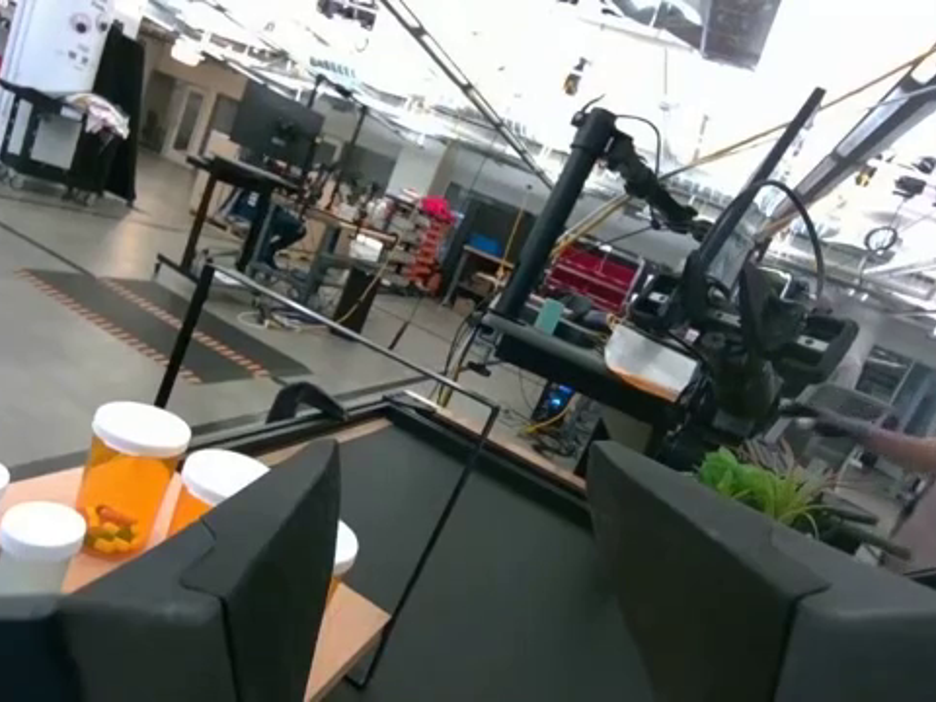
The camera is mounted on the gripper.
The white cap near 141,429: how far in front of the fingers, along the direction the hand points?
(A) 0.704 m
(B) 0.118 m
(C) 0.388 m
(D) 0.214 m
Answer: D
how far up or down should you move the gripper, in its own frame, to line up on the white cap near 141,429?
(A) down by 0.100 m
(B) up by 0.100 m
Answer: A
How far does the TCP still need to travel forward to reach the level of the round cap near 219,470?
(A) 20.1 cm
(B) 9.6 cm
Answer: A
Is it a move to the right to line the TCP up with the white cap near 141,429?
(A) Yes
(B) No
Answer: B
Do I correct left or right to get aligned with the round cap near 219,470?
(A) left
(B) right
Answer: A
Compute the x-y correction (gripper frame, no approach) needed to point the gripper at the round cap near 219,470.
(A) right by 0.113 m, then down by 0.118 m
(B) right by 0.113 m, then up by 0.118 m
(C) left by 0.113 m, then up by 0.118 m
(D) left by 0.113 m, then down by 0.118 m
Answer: D
